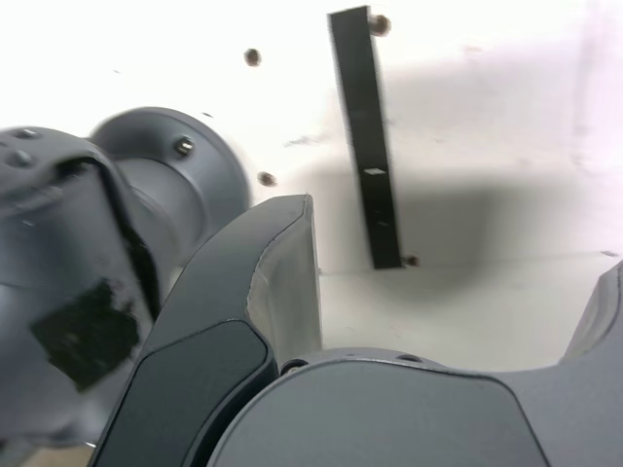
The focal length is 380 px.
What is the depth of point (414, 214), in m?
0.22
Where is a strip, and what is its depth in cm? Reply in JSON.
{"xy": [366, 136], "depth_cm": 20.3}
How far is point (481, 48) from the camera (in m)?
0.17
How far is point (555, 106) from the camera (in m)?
0.18
